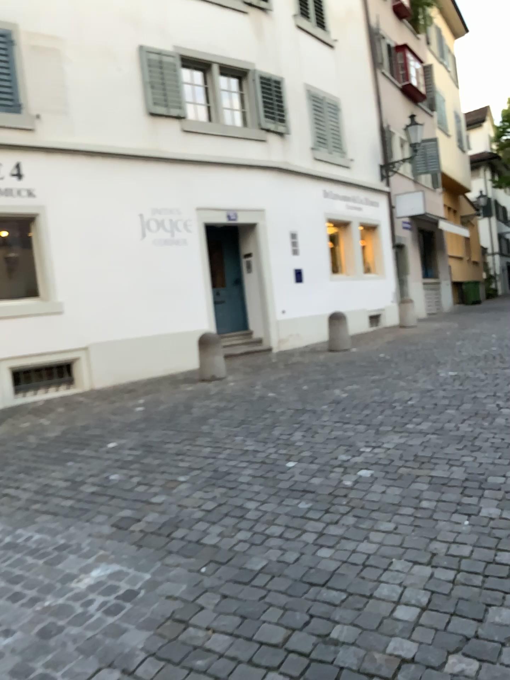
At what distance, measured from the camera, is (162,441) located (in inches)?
193

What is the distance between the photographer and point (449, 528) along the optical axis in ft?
9.29

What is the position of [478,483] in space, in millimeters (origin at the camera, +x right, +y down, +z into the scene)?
(1304, 877, 3338)

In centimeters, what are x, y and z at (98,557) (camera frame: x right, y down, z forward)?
(-80, 115, 294)

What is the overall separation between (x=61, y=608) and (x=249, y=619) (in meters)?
0.87

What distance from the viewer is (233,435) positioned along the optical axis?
191 inches

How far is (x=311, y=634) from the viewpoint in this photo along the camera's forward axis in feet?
7.00

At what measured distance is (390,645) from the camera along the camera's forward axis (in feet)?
6.65

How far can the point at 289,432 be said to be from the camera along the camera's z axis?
4.77m

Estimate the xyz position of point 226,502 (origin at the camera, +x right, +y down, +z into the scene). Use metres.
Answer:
(-0.17, 1.02, 3.46)

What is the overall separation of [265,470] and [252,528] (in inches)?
34.9

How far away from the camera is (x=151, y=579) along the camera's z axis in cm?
266

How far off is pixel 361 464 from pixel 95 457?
2.17 metres

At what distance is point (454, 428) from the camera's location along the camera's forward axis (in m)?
4.43

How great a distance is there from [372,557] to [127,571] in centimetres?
117

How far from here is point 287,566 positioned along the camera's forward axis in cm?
264
